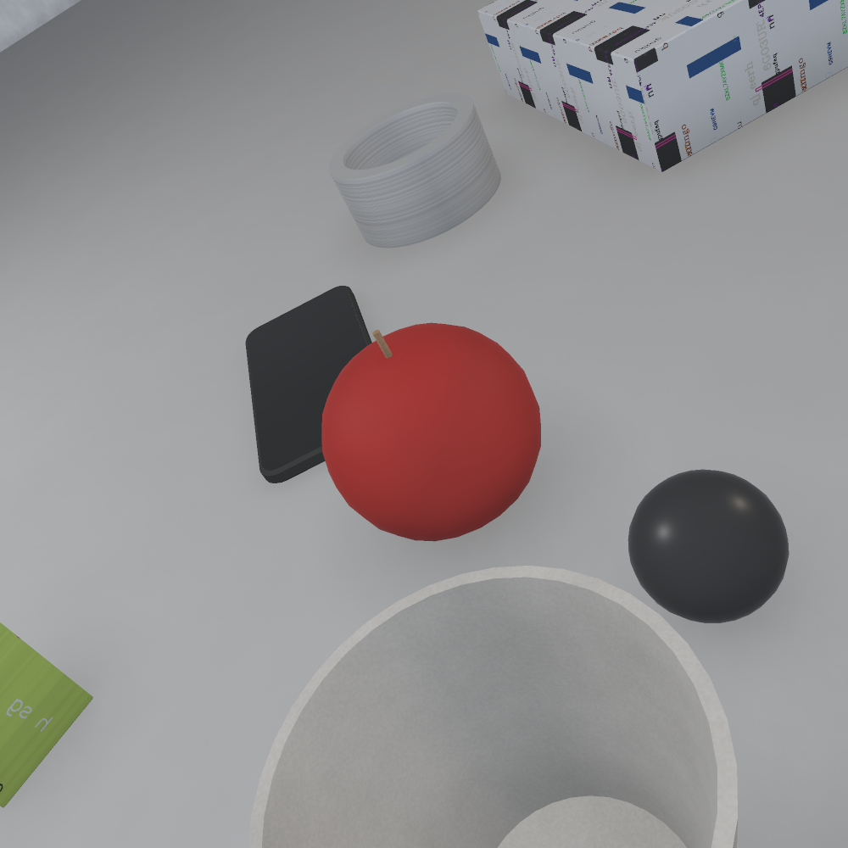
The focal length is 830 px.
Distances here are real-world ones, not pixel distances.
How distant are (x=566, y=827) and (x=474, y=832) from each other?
0.94 inches

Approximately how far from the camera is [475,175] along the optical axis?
483 mm

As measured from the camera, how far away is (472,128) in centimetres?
47.8

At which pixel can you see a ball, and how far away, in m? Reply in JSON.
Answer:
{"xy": [708, 546], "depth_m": 0.213}

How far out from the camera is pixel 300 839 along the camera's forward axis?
16.5cm

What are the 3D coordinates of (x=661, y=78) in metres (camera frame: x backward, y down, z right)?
(-0.409, -0.171, 0.117)

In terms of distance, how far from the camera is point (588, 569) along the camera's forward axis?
271 mm

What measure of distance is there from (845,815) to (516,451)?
0.434 feet

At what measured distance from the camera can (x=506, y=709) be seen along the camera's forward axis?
20.0cm

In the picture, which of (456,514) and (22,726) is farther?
(22,726)

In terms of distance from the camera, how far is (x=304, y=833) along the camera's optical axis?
0.167 metres

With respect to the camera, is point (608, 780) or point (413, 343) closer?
point (608, 780)

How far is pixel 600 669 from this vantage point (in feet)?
0.594

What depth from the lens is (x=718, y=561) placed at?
0.212 metres

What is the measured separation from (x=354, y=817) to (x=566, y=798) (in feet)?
0.211

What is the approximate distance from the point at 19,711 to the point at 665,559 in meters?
0.235

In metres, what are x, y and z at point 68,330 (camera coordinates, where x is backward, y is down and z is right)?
(-0.627, -0.071, -0.270)

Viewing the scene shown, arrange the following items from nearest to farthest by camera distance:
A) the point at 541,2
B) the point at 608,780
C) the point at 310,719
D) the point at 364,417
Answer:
the point at 310,719 < the point at 608,780 < the point at 364,417 < the point at 541,2
